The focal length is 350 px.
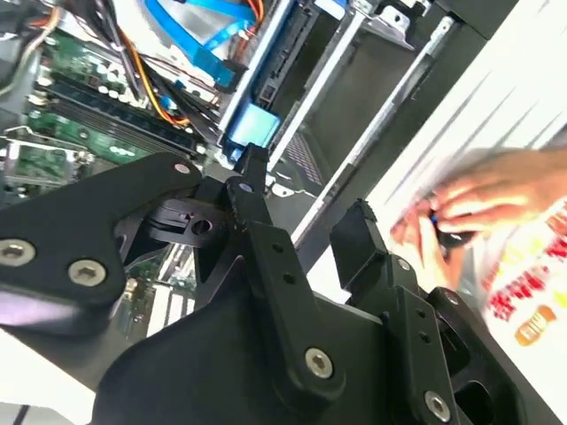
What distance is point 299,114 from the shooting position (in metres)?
0.217

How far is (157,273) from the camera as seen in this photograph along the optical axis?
14.80 inches

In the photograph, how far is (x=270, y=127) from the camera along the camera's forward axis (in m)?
0.216

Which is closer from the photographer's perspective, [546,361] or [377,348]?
[377,348]

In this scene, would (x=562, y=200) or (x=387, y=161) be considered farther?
(x=562, y=200)

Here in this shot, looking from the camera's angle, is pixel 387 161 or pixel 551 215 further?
pixel 551 215

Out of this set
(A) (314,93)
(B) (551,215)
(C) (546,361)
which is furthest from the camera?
(B) (551,215)

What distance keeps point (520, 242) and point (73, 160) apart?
2.297 feet

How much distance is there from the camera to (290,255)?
0.085 m

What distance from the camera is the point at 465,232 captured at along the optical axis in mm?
437

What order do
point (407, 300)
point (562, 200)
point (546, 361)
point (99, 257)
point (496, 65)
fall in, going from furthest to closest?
point (546, 361)
point (562, 200)
point (496, 65)
point (407, 300)
point (99, 257)

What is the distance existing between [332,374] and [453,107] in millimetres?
411

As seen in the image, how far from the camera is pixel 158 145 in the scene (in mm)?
351

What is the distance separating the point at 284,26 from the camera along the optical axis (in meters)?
0.195

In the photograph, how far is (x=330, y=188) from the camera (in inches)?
9.18

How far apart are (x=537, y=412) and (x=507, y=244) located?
66.1 cm

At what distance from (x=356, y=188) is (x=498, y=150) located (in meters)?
0.314

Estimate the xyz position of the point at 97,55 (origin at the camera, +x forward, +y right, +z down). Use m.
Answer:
(0.306, -0.162, -0.137)

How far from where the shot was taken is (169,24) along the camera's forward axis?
167mm

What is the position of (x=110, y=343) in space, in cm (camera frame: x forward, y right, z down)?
(6.3, -3.1, 2.4)

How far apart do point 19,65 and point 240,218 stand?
0.323m

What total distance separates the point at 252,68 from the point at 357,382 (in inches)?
7.20

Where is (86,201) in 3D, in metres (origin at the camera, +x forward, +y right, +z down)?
(0.076, -0.042, -0.002)
